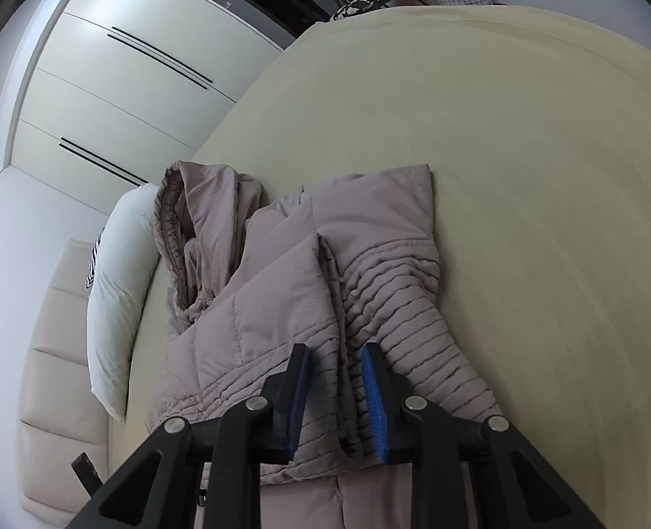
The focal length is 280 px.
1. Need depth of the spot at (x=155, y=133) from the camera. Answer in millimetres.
1671 millimetres
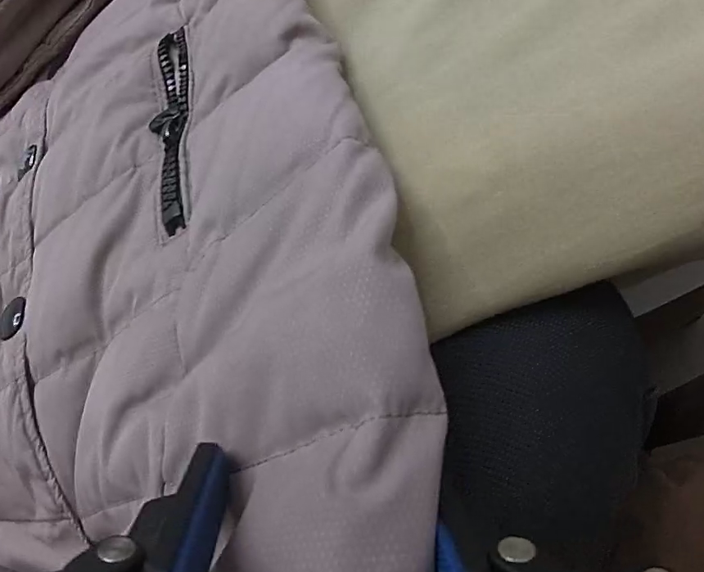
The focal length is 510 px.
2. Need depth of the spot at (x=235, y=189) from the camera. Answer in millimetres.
171 millimetres
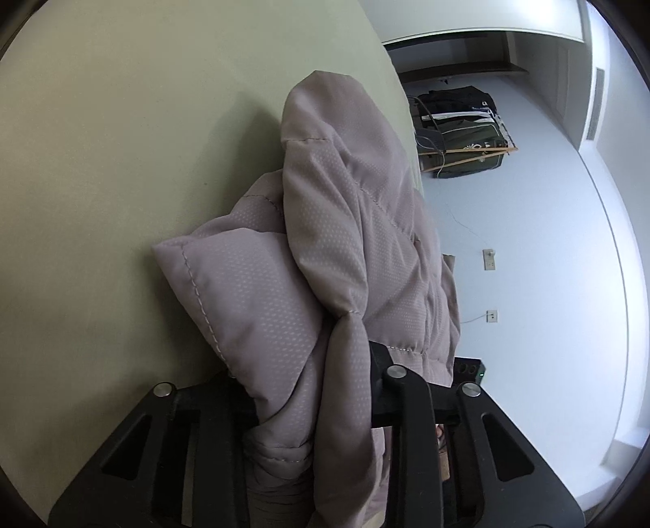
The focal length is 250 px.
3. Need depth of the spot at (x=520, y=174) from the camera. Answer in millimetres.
1683 millimetres
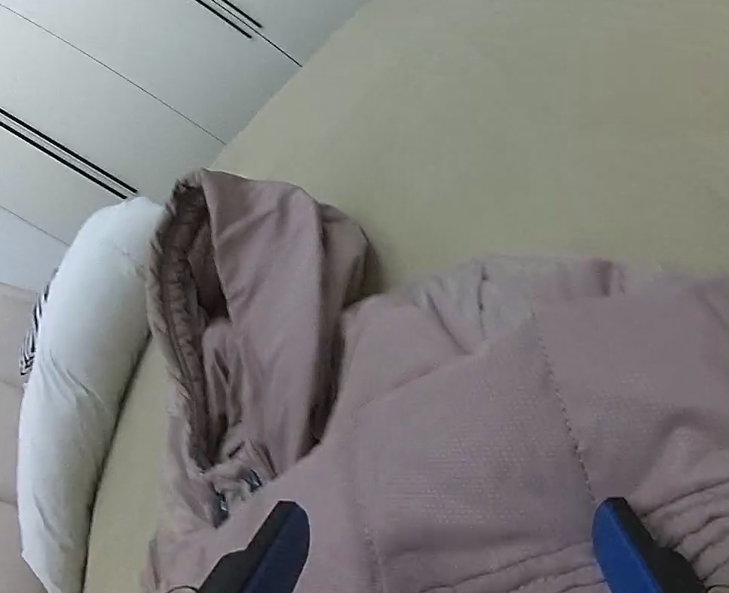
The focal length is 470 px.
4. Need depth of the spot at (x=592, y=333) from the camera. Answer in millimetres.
124 millimetres
